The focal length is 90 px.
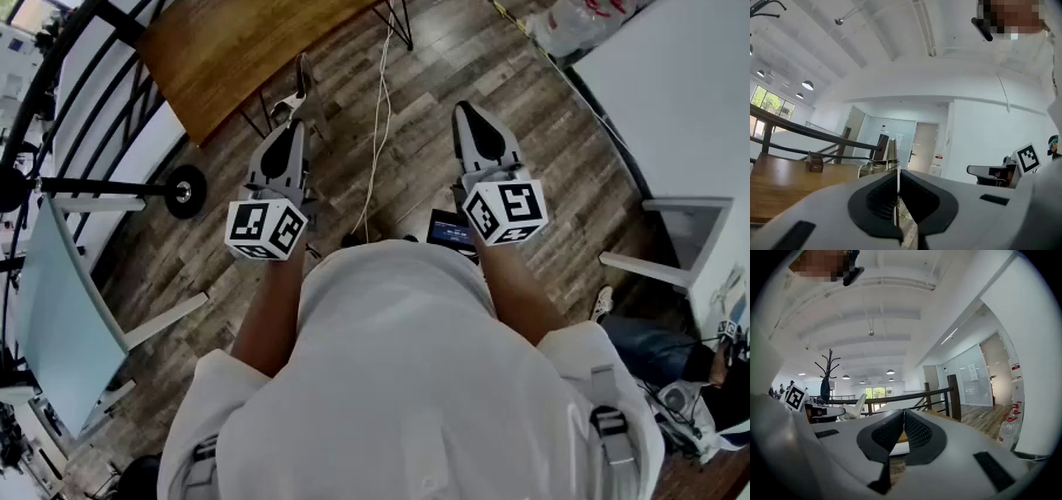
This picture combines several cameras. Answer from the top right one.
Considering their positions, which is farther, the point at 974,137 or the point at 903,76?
the point at 903,76

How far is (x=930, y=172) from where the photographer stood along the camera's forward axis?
7.436 ft

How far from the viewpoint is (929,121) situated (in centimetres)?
353.2

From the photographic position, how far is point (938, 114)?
3.486 metres

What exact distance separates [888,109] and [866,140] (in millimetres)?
1883

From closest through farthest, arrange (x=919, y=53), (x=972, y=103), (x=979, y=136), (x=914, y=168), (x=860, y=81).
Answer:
(x=979, y=136)
(x=972, y=103)
(x=919, y=53)
(x=860, y=81)
(x=914, y=168)

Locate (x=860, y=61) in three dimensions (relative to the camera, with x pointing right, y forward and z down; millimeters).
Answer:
(-1716, 2795, -2469)

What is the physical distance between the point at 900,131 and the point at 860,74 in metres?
2.761

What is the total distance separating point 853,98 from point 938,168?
320.7 centimetres

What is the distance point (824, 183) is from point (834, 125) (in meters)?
3.425

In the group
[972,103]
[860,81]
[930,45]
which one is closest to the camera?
[972,103]

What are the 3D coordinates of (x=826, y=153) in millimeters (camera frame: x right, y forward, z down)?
(-2043, 1768, 737)

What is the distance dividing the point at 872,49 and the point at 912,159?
4.187 m

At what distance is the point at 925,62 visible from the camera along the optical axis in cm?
196.2

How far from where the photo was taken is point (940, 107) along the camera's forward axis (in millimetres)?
3542

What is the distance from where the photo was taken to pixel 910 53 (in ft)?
7.407

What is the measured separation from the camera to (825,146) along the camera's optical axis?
1.774 metres

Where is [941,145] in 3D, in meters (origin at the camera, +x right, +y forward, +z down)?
(1.280, 3.114, 0.746)

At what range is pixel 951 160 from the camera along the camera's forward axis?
1.243 metres

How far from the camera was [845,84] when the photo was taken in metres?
3.093

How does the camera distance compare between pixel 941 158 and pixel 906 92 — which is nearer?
pixel 906 92

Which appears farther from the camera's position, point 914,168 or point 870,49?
point 914,168

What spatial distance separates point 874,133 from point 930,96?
336.7 centimetres
